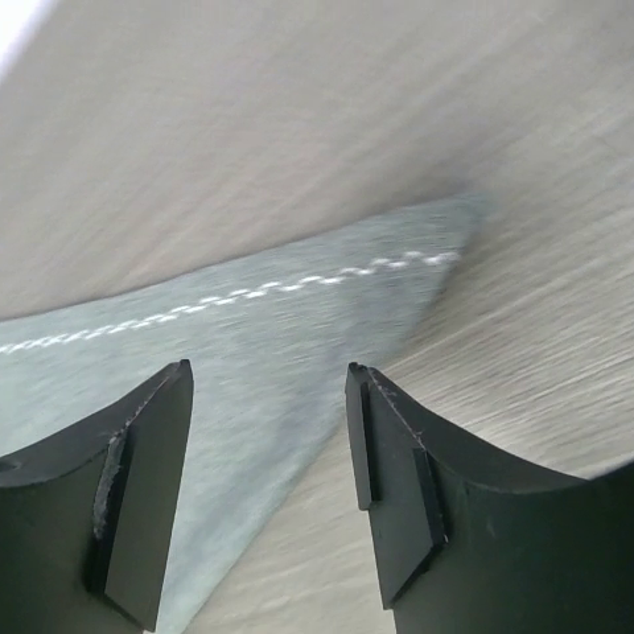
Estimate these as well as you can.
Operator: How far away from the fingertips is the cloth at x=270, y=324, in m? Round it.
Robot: 0.13 m
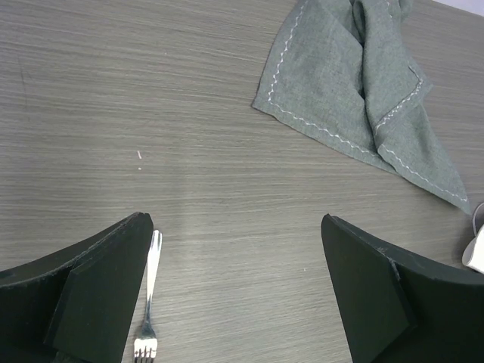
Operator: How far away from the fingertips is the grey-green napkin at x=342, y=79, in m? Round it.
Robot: 0.40 m
